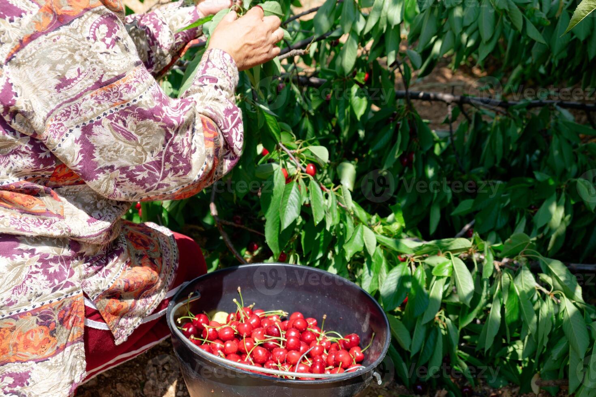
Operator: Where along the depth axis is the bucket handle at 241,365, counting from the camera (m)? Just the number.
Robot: 0.97
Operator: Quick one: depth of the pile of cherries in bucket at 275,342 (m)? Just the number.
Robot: 1.14
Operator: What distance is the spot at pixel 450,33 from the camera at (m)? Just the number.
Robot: 1.36
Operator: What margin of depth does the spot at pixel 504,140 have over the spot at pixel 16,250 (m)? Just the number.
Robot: 0.73
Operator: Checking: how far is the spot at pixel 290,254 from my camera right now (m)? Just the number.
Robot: 1.39
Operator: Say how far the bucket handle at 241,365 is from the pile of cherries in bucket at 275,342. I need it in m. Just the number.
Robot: 0.17
